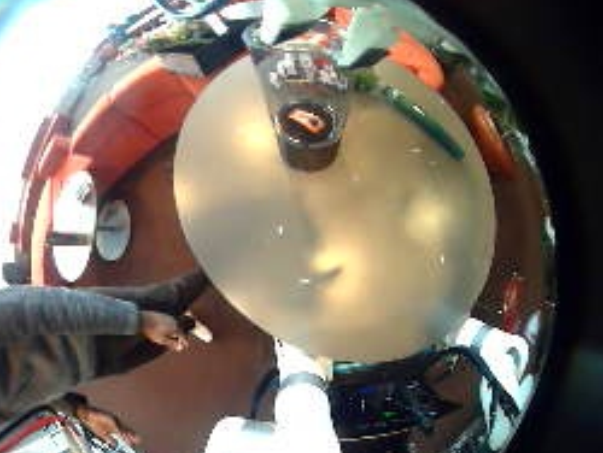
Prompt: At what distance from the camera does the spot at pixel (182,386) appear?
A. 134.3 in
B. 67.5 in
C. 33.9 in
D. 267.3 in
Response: C

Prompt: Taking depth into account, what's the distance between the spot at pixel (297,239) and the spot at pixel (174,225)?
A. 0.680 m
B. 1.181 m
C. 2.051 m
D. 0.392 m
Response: B

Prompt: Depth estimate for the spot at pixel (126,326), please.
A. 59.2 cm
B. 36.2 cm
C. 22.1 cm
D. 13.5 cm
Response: C

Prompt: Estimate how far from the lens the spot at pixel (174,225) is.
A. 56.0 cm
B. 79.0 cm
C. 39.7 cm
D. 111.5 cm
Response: D

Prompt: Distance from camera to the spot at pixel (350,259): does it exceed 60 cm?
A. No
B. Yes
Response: A

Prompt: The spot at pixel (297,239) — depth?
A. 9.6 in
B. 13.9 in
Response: B

